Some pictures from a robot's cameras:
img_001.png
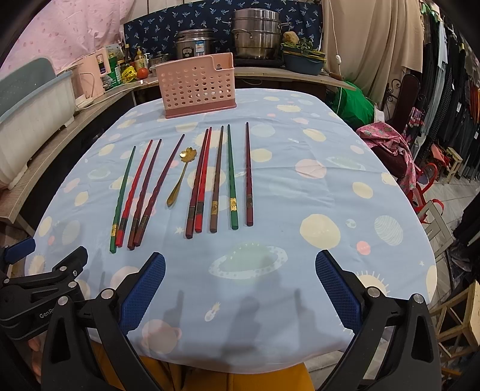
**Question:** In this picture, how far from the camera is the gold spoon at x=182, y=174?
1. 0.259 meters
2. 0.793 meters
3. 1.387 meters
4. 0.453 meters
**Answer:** 1

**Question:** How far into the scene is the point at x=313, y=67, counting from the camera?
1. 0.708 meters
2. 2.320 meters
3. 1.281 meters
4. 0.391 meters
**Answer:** 1

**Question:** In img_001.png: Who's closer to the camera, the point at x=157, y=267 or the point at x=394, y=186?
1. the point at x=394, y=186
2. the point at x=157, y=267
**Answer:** 2

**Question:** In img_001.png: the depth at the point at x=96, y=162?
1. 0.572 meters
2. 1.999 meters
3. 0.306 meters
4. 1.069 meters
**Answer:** 3

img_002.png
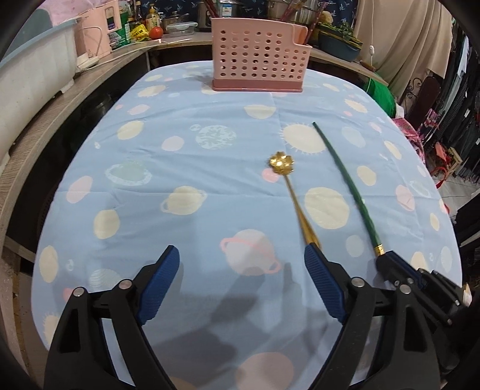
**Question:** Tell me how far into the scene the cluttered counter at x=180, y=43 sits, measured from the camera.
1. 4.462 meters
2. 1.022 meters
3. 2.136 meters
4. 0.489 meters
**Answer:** 4

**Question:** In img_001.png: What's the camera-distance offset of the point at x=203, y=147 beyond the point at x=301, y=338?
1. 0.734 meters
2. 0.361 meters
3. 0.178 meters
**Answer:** 3

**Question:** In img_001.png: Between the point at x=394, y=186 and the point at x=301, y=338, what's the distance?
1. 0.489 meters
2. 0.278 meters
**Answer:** 2

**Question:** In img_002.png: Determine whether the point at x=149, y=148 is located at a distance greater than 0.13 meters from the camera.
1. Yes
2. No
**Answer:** 1

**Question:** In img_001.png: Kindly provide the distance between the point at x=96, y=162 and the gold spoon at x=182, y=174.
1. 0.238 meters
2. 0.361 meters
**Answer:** 1

